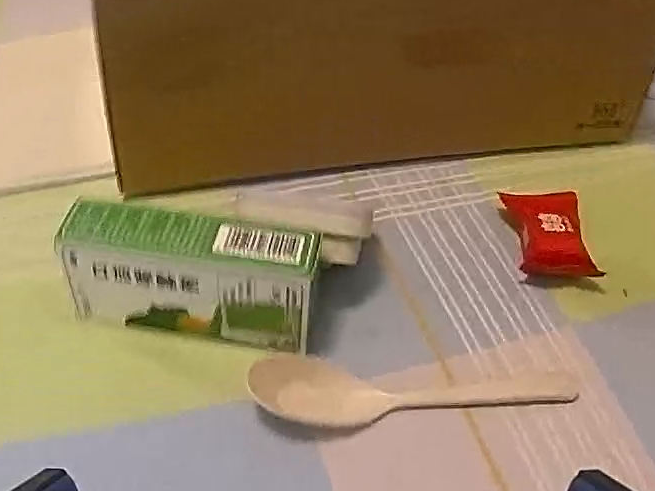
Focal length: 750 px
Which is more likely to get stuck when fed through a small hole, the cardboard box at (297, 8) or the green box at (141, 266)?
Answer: The cardboard box
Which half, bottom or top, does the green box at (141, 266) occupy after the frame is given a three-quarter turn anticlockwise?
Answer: Top
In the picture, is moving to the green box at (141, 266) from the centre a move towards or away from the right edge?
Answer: Away from
